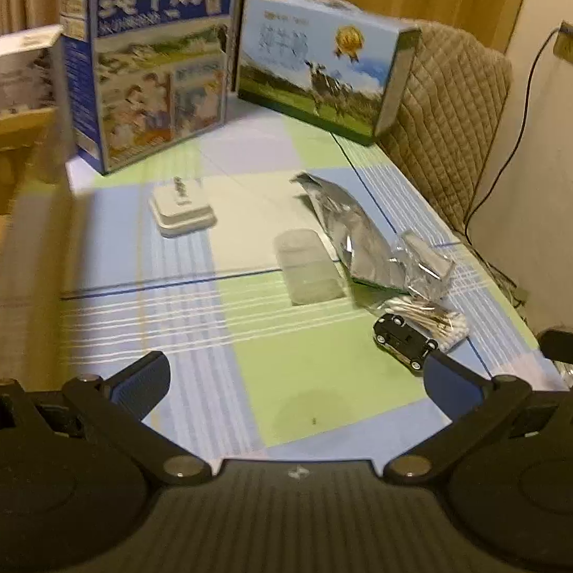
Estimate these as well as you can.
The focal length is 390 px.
Panning a tight window horizontally from the silver foil pouch toward the white charger plug: is that a pan to the right or left?
A) left
B) right
=> A
If you traced a finger across the picture starting from its left side, would it hit the silver foil pouch after the white charger plug?
A) yes
B) no
=> A
